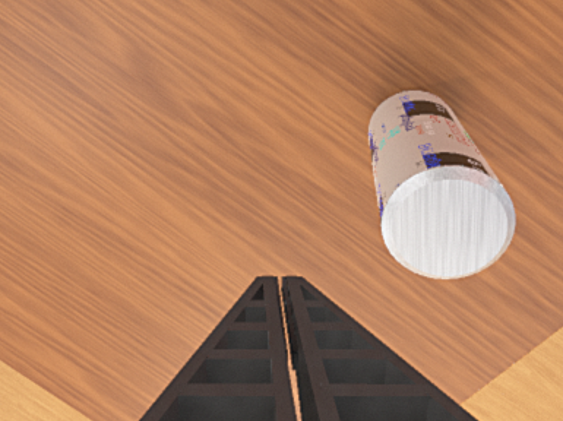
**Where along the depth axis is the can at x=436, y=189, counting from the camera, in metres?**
0.224 metres.

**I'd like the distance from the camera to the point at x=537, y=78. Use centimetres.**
33.0 centimetres.

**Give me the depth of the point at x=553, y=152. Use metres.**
0.349 metres.

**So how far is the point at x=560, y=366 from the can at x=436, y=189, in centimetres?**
149.1 centimetres.

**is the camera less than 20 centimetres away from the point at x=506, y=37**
No.

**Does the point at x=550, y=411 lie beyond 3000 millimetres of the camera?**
No.

